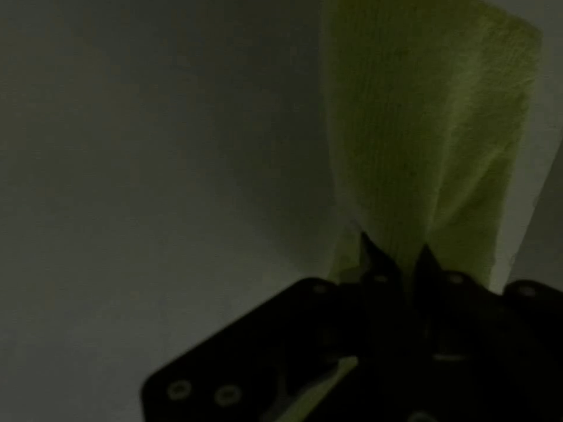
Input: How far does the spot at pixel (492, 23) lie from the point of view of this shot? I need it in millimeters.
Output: 149mm
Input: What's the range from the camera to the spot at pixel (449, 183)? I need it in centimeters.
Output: 16.5cm
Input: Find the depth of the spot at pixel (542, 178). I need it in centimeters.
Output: 27.2cm
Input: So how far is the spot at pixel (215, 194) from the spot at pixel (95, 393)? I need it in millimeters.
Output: 183mm
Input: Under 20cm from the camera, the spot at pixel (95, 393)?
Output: no
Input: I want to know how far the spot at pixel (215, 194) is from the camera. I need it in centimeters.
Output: 24.7cm
